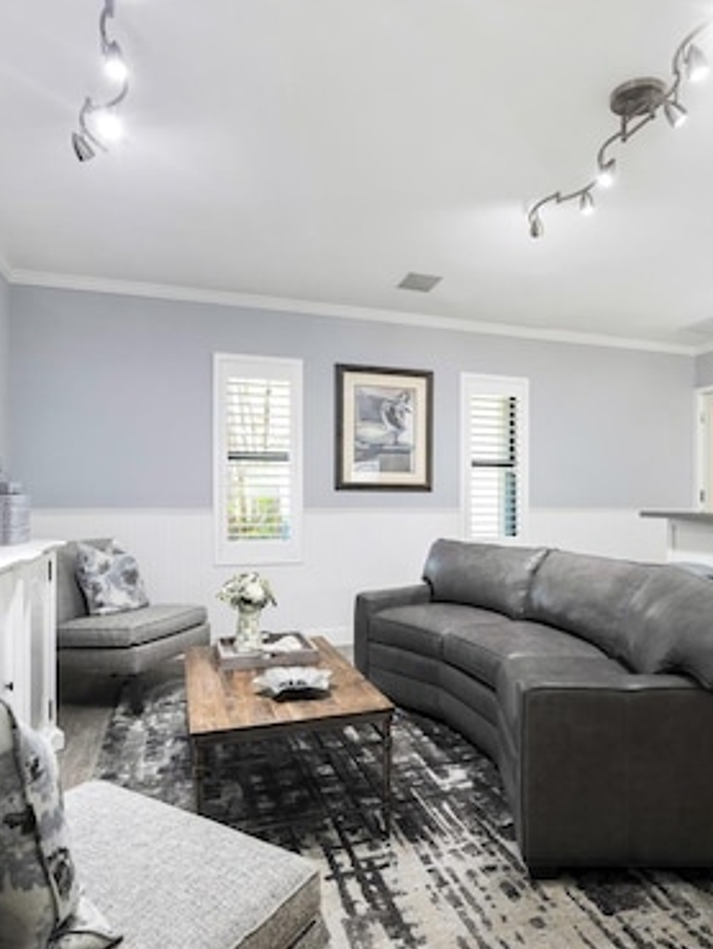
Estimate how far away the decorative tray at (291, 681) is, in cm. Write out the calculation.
Endpoints: (252, 683), (331, 683)
Actual size ≈ 28.8 cm
Size in pixels = 331 − 252 = 79 px
Focal length ≈ 660 px
Distance = focal length × actual size / size in pixels = 660 × 28.8 / 79 = 240.6 cm
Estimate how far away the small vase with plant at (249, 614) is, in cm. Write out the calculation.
Endpoints: (239, 572), (259, 647)
Actual size ≈ 34.7 cm
Size in pixels = √((259 − 239)² + (647 − 572)²) = 78 px
Distance = focal length × actual size / size in pixels = 660 × 34.7 / 78 = 293.6 cm
